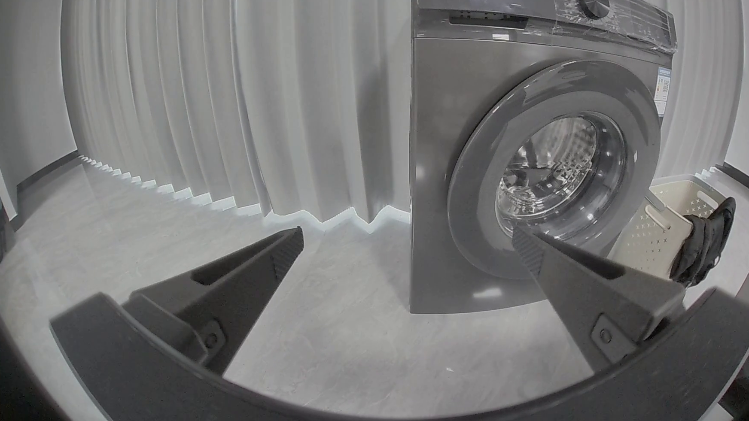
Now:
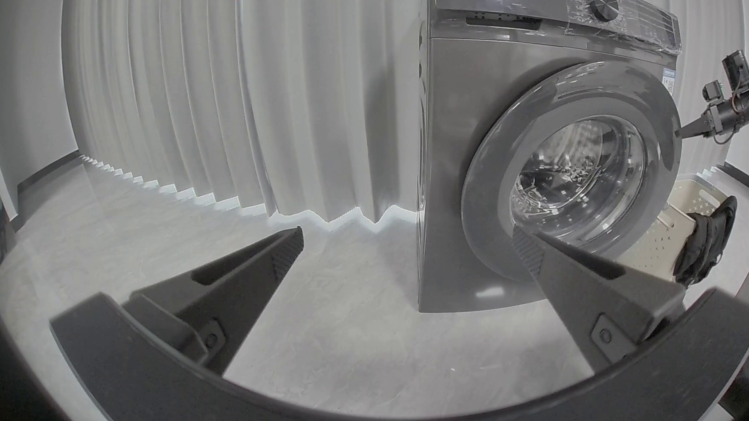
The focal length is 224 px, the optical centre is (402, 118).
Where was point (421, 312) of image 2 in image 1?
[413, 313]
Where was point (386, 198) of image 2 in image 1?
[380, 198]
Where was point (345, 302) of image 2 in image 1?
[337, 302]
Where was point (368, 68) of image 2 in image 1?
[361, 69]
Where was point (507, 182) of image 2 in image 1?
[490, 181]
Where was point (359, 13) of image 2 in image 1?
[351, 13]
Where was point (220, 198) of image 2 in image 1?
[216, 198]
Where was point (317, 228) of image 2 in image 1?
[311, 228]
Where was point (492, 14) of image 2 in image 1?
[478, 13]
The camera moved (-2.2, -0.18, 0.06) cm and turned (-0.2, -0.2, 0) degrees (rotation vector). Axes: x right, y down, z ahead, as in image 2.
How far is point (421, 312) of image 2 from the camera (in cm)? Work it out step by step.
Match in image 1: (413, 313)
Lens distortion: too large to triangulate
Depth ≈ 51.4 cm
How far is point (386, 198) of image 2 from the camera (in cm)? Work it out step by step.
Match in image 1: (380, 198)
Lens distortion: small
Corrected for the turn = (380, 198) rotated by (0.2, 0.2, 0) degrees = (381, 197)
Parallax in x = 381 - 386 = -5 px, too small to triangulate
Depth ≈ 92.3 cm
